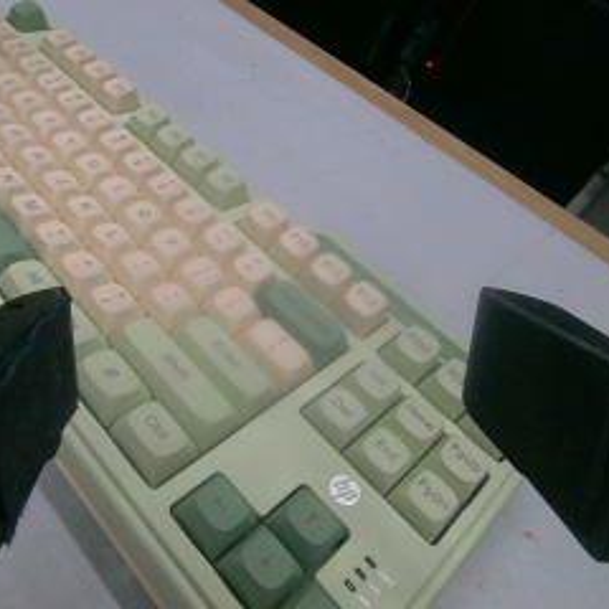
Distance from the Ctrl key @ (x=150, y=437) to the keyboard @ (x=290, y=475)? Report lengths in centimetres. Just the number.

4.5

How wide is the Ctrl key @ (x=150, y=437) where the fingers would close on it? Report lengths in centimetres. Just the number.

1.7

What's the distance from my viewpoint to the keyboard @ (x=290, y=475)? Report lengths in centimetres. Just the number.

17.1

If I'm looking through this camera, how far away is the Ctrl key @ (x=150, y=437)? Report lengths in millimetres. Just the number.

161

